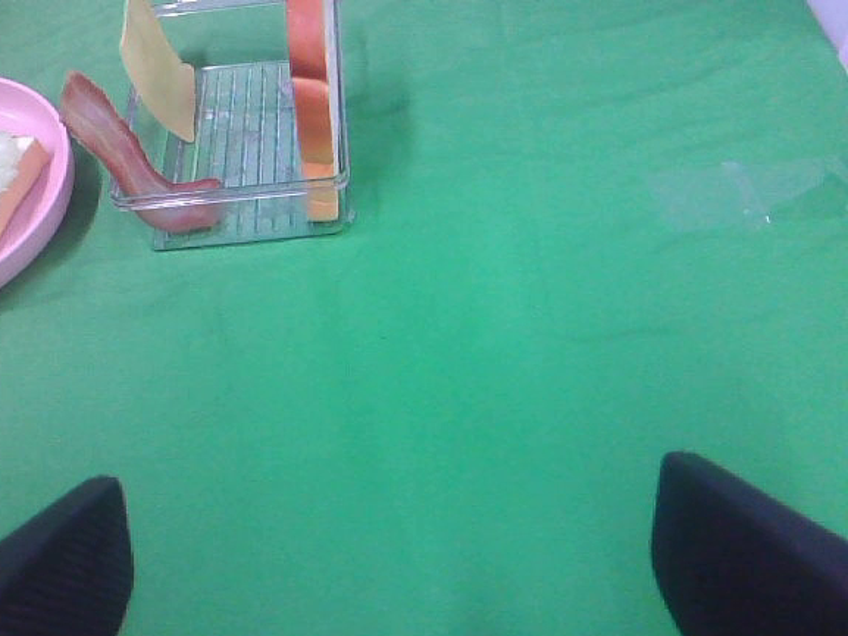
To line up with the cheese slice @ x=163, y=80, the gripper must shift left.
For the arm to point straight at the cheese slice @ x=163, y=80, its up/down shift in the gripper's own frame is 5.5 centimetres up.
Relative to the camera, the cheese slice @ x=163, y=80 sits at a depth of 48.3 centimetres.
